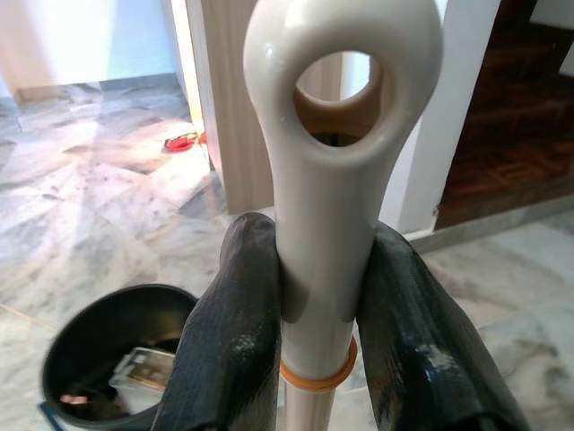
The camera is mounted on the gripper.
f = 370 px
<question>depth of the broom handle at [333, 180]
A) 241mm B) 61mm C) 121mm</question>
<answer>B) 61mm</answer>
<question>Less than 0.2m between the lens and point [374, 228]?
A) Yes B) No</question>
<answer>A) Yes</answer>
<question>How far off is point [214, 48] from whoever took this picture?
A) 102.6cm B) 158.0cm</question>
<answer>A) 102.6cm</answer>
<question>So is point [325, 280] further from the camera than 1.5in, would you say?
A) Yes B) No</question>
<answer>A) Yes</answer>
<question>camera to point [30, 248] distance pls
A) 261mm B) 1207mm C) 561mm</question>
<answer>B) 1207mm</answer>
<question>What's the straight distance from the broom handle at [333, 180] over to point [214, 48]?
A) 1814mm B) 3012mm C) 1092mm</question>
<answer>C) 1092mm</answer>
